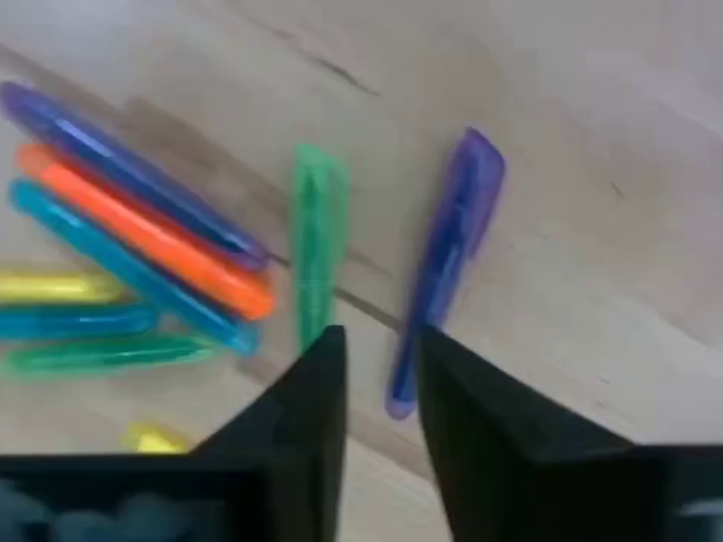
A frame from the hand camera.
d(the green marker at x=314, y=240, the orange marker at x=149, y=234) (metres) ... 0.05
point x=704, y=200 observed depth (metres) ... 0.12
dist point x=124, y=175 to the purple marker at x=443, y=271 (metres) ... 0.10
depth reading for the purple marker at x=443, y=271 (metres) ... 0.14
point x=30, y=145 distance from viewpoint (metres) ... 0.15
range to the orange marker at x=149, y=234 (metres) ... 0.14
sensor-to-green marker at x=314, y=240 distance (metres) ... 0.14
which nearer point x=514, y=73 or point x=124, y=175 ... point x=514, y=73
